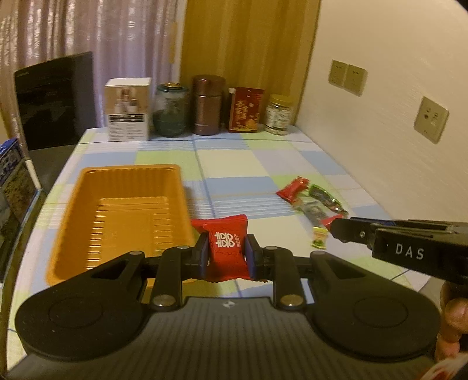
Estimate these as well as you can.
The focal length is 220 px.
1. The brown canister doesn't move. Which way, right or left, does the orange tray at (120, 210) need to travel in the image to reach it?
Right
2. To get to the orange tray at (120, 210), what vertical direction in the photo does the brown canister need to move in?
Down
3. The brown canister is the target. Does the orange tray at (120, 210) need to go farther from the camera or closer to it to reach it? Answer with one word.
Farther
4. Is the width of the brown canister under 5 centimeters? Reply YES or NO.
NO
